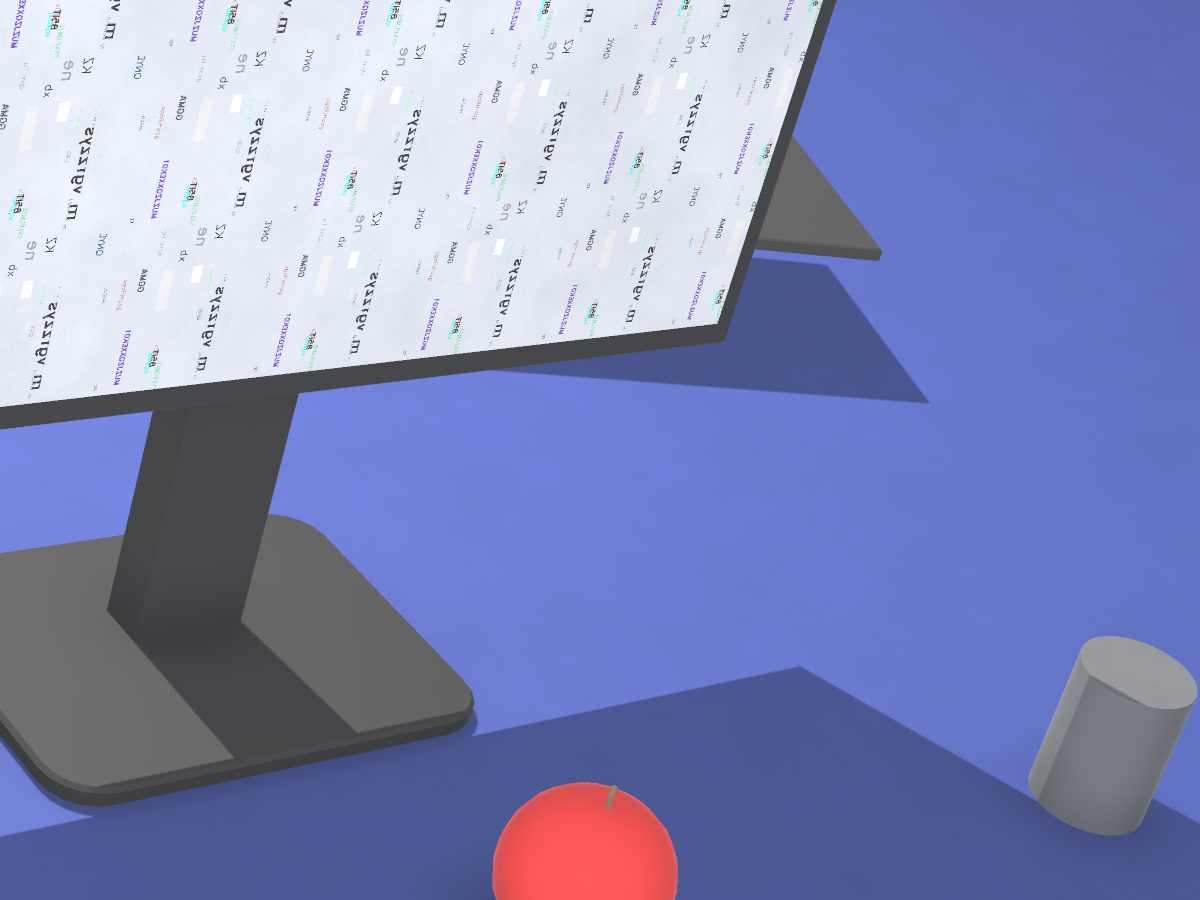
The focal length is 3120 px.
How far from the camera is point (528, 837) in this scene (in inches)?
49.18

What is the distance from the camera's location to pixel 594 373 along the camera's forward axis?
5.679 feet

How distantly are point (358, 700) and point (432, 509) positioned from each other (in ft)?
0.646

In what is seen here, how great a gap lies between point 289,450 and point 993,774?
0.385 m

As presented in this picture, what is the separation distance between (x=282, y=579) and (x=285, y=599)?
0.016 m

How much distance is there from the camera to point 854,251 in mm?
1769

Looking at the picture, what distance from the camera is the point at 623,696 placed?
145.9 centimetres

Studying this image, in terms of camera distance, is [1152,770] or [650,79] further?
[1152,770]

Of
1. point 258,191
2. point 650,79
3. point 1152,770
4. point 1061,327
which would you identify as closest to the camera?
point 258,191

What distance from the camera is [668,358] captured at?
1771mm

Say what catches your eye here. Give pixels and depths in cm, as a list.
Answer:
- cylinder (1112, 735): 144.2 cm

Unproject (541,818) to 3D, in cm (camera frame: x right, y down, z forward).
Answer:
(-2.3, 14.8, 125.2)

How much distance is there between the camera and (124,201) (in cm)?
121.9

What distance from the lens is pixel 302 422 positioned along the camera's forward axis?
1.598 meters

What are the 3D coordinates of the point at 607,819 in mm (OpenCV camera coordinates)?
(3, 148, 1250)

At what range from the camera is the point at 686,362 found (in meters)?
1.773

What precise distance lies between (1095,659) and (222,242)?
46.6 centimetres
